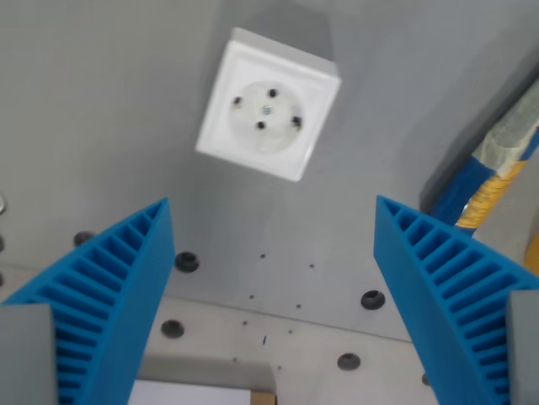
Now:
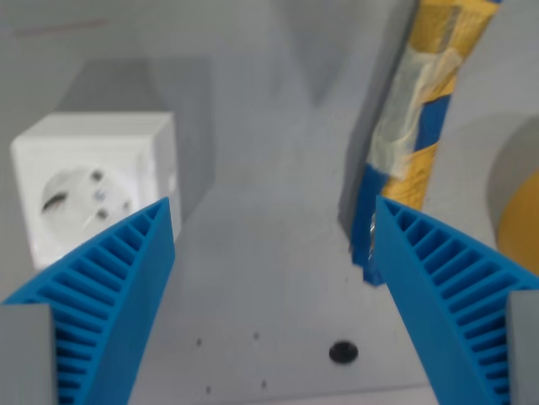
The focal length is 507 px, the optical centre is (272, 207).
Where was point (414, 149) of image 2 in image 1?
[519, 159]
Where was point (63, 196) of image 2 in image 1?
[242, 100]
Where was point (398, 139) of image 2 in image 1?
[514, 147]
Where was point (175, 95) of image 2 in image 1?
[344, 49]
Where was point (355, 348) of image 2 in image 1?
[383, 300]
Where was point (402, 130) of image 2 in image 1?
[520, 141]
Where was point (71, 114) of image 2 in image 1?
[255, 33]
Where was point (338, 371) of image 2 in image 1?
[362, 314]
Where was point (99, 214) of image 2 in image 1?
[260, 125]
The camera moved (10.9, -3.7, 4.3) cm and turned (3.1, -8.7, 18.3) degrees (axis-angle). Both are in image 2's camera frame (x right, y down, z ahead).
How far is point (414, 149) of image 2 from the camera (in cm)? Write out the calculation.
Same point in image 1: (519, 159)
Lens distortion: small
Corrected for the turn = (519, 159) rotated by (-3.1, 8.7, -18.3) degrees = (592, 89)
Shift in x = 592 - 414 = 178 px
Pixels from centre = 592 - 272 = 320 px
Depth = (focal length · move right - pixels from centre · move ahead) / shift = (507 · 10.9 - 320 · 4.3) / 178 = (5526.3 - 1376) / 178 = 4150.3 / 178 = 23.3 cm
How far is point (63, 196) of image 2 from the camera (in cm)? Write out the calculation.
Same point in image 1: (242, 100)
Lens distortion: small
Corrected for the turn = (242, 100) rotated by (-3.1, 8.7, -18.3) degrees = (290, 131)
Shift in x = 290 - 63 = 227 px
Pixels from centre = 290 - 272 = 18 px
Depth = (focal length · move right - pixels from centre · move ahead) / shift = (507 · 10.9 - 18 · 4.3) / 227 = (5526.3 - 77.4) / 227 = 5448.9 / 227 = 24.0 cm
